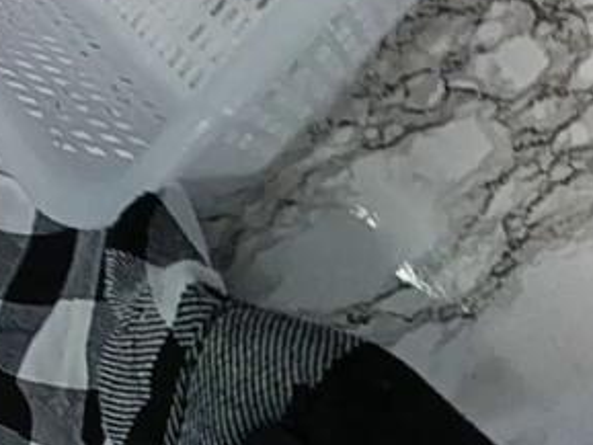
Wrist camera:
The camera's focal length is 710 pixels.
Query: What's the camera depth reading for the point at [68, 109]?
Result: About 0.260 m.
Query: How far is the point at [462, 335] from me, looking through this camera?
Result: About 0.255 m.
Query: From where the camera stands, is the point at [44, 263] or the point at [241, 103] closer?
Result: The point at [241, 103].
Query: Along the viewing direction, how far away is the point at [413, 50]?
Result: About 0.285 m.
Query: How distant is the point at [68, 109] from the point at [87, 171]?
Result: About 0.051 m.
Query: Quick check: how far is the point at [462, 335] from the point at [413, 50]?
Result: About 0.118 m.
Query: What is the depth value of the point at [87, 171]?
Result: About 0.221 m.
